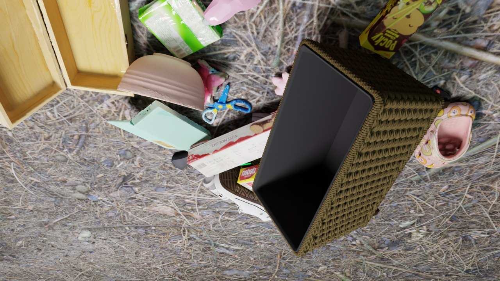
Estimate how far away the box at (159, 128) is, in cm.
75.3
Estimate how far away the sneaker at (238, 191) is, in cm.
95.8
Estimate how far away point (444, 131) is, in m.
0.706
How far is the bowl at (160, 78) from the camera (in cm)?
61.7
